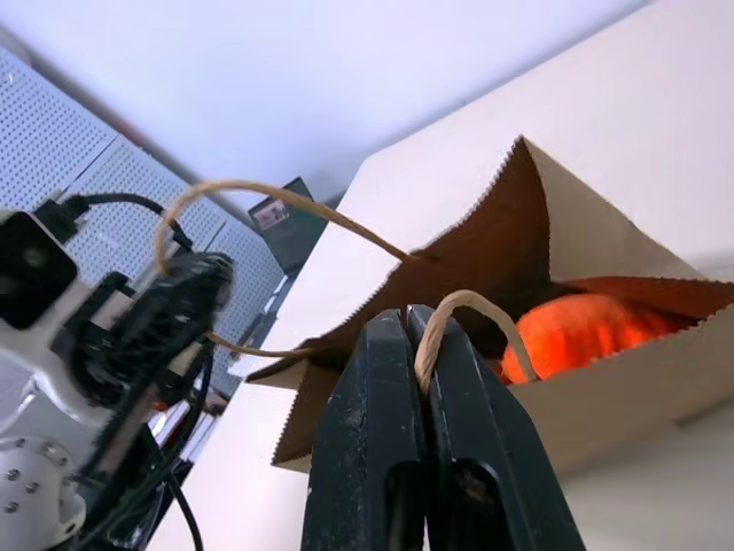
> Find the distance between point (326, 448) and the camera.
Maybe 0.062 m.
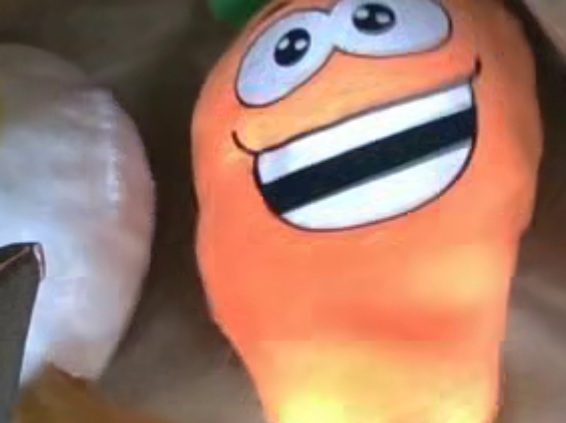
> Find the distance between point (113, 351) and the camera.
Maybe 0.191 m.
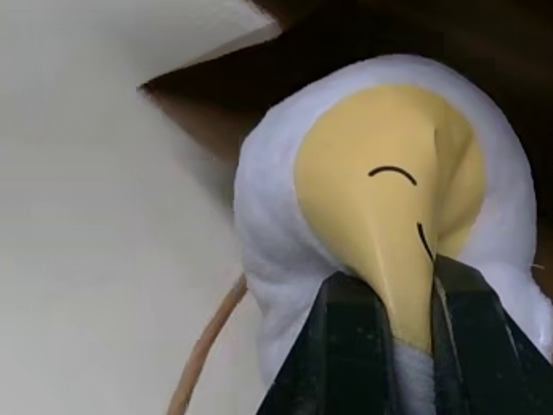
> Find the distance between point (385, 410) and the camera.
Maybe 0.061 m.
